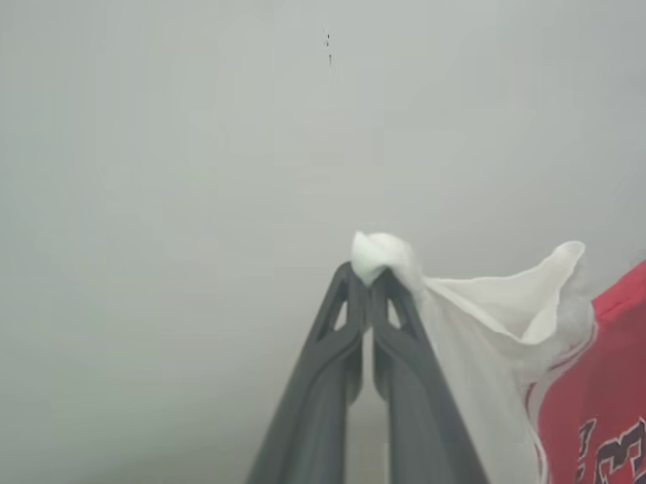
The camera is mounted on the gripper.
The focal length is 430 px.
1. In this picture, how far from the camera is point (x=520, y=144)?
That's 654 millimeters.
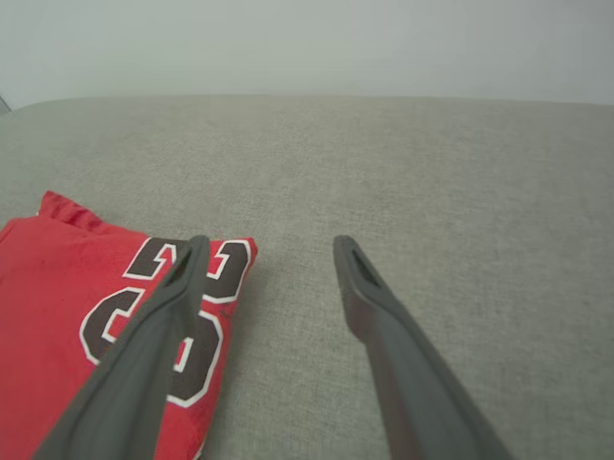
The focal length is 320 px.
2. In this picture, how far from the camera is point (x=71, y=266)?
That's 190 millimeters.
